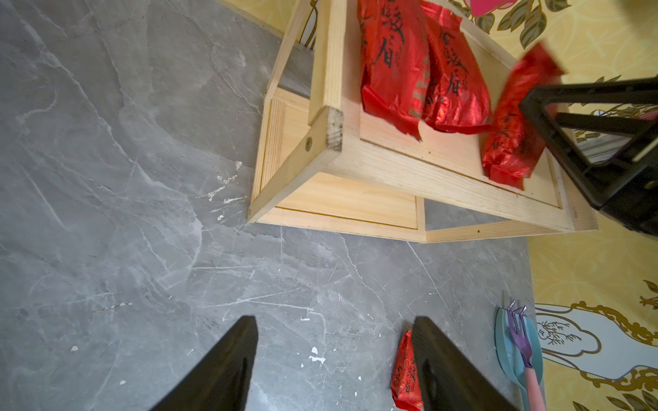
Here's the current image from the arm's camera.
Prompt: i need the depth for pixel <106, 115>
Reply in plain English.
Response: Around 0.248 metres.

Prompt: So how far away from us is pixel <426, 95> in this picture? Reply in plain English.
Response: Approximately 0.154 metres.

Prompt: Tell me whether pixel <385, 293> is closer to the camera than pixel <523, 175>.
Response: No.

Prompt: Compute the depth of pixel <375, 175> in camera coordinates. Reply in plain English.
Response: It's about 0.126 metres away.

Prompt: which is deeper pixel <510, 364> or pixel <158, 179>
Reply in plain English.
Response: Pixel <510, 364> is deeper.

